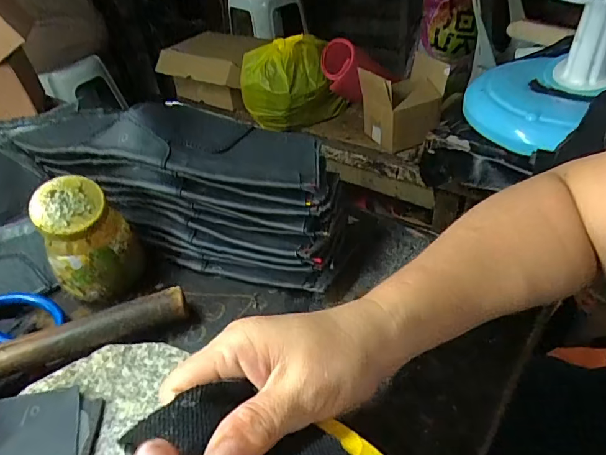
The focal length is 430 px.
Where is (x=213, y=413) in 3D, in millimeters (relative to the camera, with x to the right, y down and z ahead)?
(-39, 81, 188)

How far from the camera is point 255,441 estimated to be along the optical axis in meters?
0.177

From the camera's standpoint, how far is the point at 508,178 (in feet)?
2.074

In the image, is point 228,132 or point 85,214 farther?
point 228,132

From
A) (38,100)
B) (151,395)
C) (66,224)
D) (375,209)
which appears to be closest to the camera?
(151,395)

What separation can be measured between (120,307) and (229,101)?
3.327ft

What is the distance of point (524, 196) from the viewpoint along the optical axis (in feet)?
1.015

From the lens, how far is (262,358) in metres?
0.199

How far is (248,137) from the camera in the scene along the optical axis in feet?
1.248

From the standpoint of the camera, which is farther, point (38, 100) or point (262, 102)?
point (262, 102)

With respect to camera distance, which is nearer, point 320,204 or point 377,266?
point 320,204

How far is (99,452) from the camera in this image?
0.263 meters

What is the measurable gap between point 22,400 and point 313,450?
22.2 cm

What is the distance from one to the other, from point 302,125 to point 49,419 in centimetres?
95.0

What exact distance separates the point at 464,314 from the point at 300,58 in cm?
91.2

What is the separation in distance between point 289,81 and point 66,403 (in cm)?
87.1

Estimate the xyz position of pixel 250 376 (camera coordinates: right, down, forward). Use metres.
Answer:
(-0.024, 0.069, 0.198)

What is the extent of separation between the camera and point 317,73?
43.33 inches

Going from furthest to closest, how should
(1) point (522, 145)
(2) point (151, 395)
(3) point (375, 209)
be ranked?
(3) point (375, 209) → (1) point (522, 145) → (2) point (151, 395)

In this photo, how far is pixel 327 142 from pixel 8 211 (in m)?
0.754

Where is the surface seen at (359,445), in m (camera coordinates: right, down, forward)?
(0.026, 0.100, 0.198)

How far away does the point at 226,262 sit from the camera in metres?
0.387

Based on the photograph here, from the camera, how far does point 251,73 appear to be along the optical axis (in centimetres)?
104.7
